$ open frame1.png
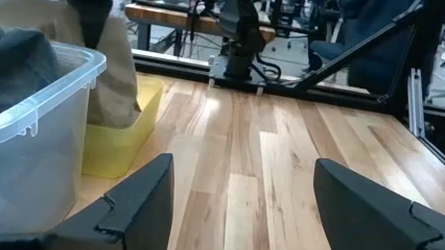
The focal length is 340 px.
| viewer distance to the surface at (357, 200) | 0.080 metres |
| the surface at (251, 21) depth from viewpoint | 0.702 metres |
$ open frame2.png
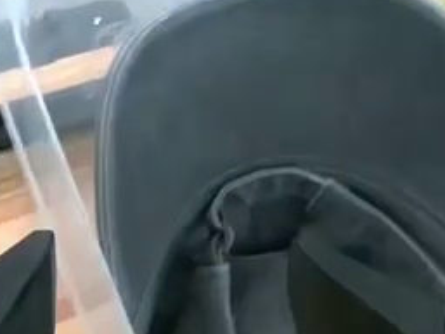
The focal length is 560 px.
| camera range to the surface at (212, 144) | 0.250 metres |
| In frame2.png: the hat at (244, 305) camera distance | 0.285 metres |
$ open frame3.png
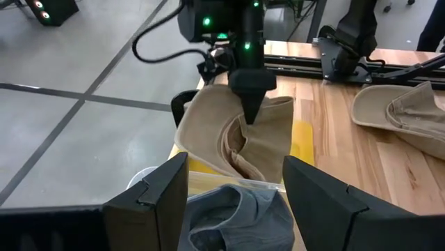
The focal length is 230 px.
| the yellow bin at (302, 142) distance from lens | 0.492 metres |
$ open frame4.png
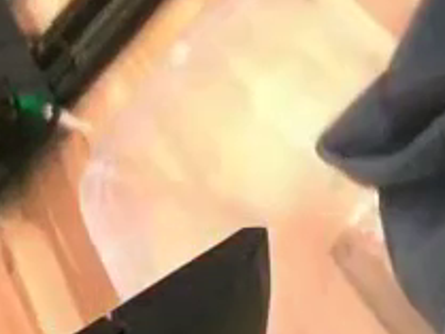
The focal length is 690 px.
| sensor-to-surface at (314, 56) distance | 0.440 metres |
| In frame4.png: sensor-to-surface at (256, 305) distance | 0.097 metres |
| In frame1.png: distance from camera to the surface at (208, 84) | 0.790 metres |
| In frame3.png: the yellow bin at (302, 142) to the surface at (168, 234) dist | 0.457 metres |
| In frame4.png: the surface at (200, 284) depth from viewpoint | 0.086 metres |
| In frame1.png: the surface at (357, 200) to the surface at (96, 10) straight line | 0.391 metres |
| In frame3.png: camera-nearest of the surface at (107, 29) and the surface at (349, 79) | the surface at (349, 79) |
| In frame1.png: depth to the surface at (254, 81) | 0.790 metres |
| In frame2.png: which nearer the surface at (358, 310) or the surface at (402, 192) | the surface at (358, 310) |
